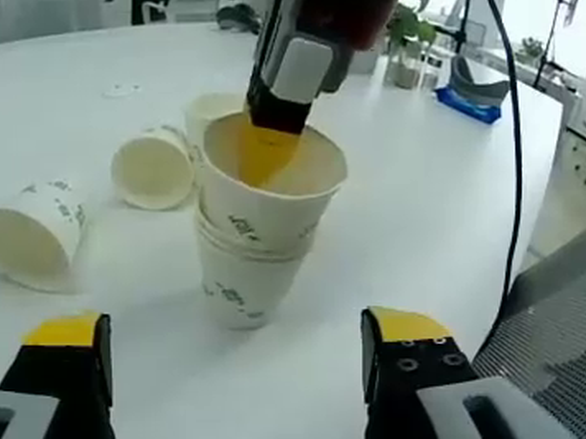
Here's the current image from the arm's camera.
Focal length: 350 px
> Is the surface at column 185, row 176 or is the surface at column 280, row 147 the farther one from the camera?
the surface at column 185, row 176
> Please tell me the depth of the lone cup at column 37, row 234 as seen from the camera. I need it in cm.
18.1 centimeters
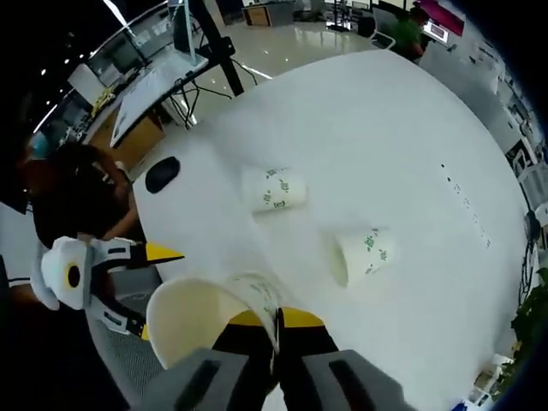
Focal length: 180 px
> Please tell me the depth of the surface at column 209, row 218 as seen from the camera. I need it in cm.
30.1 centimeters
